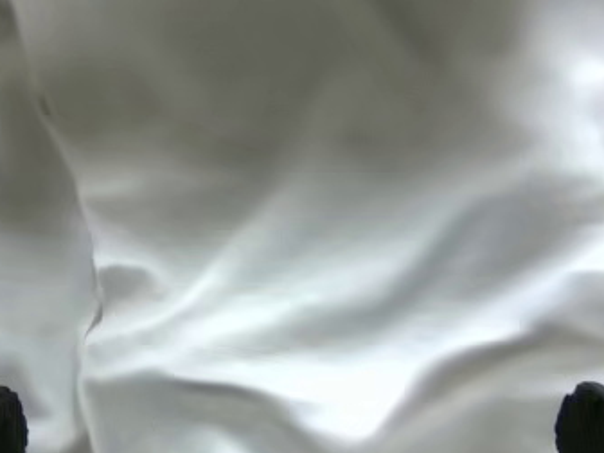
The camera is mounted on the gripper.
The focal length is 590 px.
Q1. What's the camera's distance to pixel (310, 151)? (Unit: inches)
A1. 6.3 inches

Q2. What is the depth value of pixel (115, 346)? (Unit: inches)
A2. 6.2 inches

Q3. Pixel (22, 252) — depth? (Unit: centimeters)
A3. 14.7 centimeters

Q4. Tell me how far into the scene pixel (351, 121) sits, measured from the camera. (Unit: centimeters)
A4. 16.2 centimeters

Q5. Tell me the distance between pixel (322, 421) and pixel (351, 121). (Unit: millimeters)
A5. 88 millimeters

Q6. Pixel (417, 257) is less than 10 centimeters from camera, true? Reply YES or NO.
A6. NO

